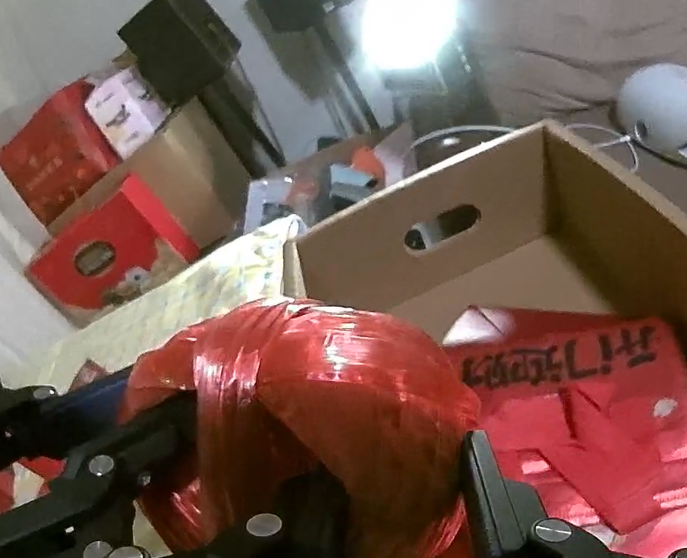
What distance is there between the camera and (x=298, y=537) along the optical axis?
2.96 inches

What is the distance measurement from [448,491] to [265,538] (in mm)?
47

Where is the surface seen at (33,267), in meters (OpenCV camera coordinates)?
(-0.669, -0.038, 0.841)

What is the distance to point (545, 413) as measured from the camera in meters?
0.230

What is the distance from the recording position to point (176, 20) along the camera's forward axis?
0.742 meters

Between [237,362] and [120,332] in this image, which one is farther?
[120,332]

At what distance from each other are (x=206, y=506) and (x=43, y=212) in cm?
99.8

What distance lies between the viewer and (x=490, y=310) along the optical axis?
1.161ft

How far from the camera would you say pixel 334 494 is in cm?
8.9

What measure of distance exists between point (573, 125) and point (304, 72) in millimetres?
709

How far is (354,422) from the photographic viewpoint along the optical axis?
0.093m

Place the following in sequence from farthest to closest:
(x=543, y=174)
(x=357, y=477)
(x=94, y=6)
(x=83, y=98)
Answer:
(x=94, y=6)
(x=83, y=98)
(x=543, y=174)
(x=357, y=477)

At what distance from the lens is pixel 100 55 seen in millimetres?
1039

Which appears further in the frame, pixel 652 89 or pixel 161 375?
pixel 652 89

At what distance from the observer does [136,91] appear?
83.6 centimetres

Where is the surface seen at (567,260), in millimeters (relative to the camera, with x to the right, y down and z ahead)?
(188, -18, 363)

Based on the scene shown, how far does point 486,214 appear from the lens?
1.241 feet

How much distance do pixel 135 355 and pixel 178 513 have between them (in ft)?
1.212

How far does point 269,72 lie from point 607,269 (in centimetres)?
103.2

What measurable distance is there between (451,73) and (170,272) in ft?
2.128

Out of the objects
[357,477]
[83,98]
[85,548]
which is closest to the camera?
[85,548]

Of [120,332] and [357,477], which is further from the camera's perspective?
[120,332]

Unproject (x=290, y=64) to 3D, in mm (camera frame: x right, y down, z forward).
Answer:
(-148, -547, 1102)
